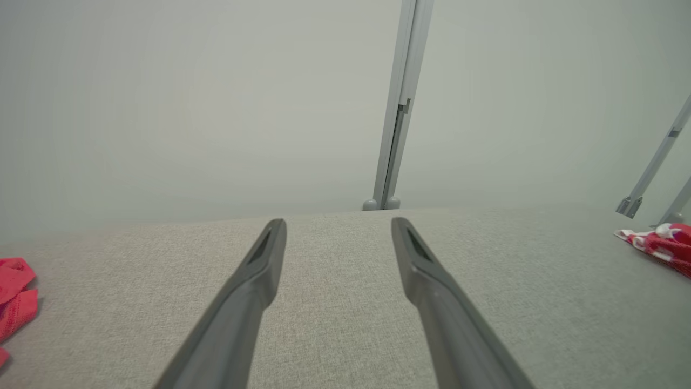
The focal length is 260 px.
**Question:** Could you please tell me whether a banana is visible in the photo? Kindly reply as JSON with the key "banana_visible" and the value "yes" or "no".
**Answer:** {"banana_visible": "no"}

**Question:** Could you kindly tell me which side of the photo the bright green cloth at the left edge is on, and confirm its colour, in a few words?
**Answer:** Left side, but it's red, not green.

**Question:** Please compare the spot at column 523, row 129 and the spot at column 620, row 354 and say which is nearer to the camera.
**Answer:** The spot at column 620, row 354

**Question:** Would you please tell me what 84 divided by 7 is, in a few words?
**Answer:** It is twelve.

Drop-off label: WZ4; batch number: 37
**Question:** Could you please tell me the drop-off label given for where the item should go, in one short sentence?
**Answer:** The drop-off label is WZ4.

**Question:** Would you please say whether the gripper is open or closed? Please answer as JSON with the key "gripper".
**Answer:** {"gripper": "open"}

